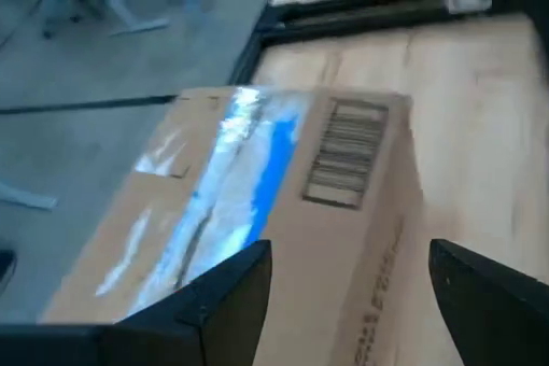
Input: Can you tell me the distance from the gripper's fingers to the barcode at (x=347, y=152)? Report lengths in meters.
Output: The barcode at (x=347, y=152) is 0.122 meters away.
